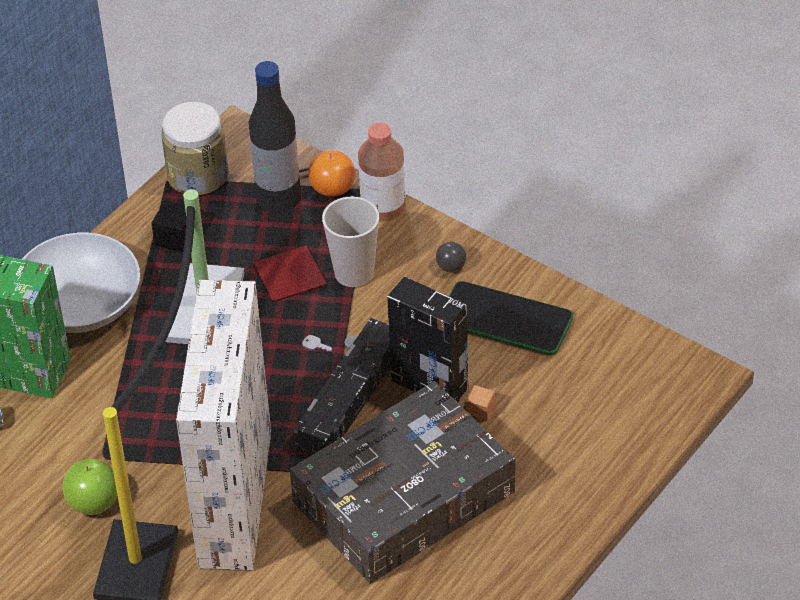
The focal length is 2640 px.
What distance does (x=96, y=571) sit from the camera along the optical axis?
3.122m

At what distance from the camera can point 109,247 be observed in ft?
11.256

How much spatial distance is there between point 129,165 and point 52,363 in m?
1.528

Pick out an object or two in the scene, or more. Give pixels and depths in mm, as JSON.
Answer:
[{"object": "box", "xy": [402, 481], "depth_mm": 3115}, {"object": "cube", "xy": [480, 402], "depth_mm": 3242}]

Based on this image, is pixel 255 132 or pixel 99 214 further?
pixel 99 214

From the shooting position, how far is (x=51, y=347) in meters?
3.263

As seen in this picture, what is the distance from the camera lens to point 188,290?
339.5cm

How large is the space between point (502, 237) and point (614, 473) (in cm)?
146.4

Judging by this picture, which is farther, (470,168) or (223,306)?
(470,168)

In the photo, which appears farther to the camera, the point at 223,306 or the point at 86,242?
the point at 86,242

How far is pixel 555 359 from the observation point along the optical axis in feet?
10.896

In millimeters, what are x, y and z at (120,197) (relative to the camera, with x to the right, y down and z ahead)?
(-422, -155, 3991)

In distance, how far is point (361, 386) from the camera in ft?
10.653

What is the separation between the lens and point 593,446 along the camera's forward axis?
3226mm

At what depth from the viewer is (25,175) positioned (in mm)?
3757

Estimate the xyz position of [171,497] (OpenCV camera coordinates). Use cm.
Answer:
(-27.6, 23.9, 319.3)

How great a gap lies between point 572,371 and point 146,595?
0.616 meters

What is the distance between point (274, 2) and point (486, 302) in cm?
180.6
